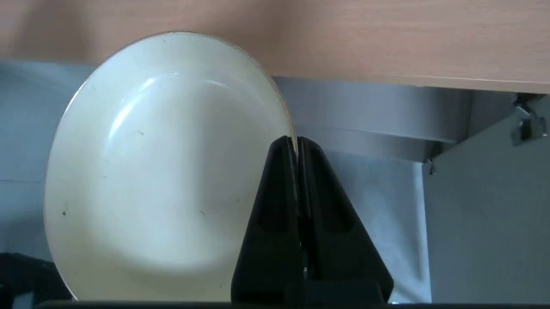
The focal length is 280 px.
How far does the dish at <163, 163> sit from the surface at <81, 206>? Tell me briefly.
5.2cm

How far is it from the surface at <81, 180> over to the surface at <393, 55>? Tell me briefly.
That's roughly 23.9cm.

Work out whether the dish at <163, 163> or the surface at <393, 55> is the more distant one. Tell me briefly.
That would be the surface at <393, 55>.

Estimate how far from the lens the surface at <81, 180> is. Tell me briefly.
16.6cm or so.

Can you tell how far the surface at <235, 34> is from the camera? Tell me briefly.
Roughly 27.0cm from the viewpoint.

